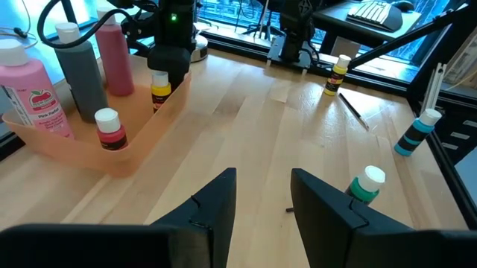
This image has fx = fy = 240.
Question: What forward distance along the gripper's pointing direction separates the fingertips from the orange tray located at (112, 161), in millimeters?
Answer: Around 202 mm

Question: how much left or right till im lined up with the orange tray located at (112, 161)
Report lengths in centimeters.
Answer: Left by 18.8 cm

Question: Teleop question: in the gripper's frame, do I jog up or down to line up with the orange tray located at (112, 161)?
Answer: Down

